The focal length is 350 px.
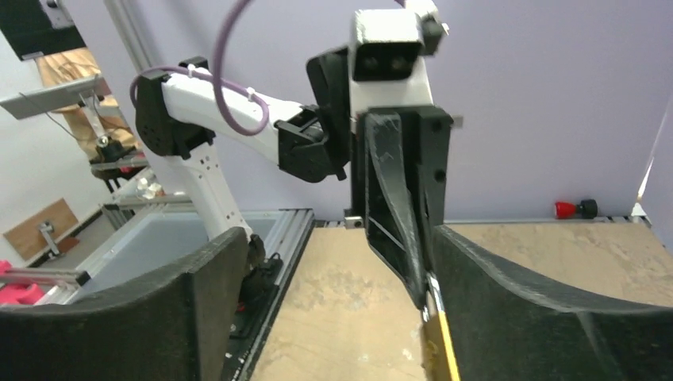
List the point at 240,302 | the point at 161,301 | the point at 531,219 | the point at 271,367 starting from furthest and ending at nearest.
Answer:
the point at 531,219 > the point at 240,302 > the point at 271,367 > the point at 161,301

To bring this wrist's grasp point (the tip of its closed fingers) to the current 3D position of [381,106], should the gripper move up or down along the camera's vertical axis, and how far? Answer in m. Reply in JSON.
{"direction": "up", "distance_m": 0.077}

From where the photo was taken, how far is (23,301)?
2.655ft

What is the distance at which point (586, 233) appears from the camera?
688mm

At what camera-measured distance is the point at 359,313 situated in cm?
63.0

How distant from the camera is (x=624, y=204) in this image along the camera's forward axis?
29.20 inches

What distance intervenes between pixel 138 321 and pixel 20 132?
3.264 metres

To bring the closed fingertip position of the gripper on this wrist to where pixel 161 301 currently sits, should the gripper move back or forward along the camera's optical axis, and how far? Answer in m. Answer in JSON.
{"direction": "back", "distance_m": 0.071}

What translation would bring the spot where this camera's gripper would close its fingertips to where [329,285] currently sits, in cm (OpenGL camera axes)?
(-2.5, -16.6, -55.1)

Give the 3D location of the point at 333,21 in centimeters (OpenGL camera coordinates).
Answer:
(-1.8, 33.3, -65.7)

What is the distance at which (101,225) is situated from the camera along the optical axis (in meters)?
2.887

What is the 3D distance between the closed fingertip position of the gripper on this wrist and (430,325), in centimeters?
8.0

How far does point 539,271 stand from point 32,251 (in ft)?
10.517

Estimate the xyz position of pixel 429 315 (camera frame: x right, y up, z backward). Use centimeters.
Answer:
(4.7, -6.5, -18.7)

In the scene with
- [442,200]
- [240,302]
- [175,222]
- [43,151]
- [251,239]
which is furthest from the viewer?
[43,151]

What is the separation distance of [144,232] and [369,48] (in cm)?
100.0

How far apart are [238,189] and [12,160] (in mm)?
2447

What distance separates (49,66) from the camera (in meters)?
1.199

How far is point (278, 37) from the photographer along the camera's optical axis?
0.693 m

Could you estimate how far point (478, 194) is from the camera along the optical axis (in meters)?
0.801

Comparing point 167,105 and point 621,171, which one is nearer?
point 167,105

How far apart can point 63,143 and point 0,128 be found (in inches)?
15.69

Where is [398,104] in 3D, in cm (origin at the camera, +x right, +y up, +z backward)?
(3.8, 6.3, -23.7)

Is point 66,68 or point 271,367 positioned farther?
point 66,68

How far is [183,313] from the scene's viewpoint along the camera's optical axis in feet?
0.293

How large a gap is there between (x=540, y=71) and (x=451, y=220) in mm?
365

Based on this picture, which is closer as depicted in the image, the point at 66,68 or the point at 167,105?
the point at 167,105
